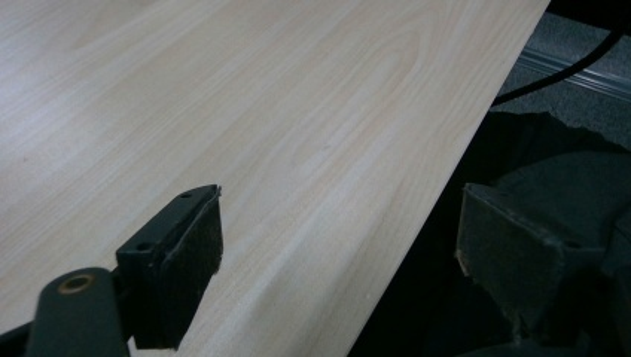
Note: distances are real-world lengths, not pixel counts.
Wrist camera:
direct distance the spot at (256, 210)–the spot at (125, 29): 17 centimeters
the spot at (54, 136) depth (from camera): 17 centimeters
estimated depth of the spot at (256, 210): 15 centimeters
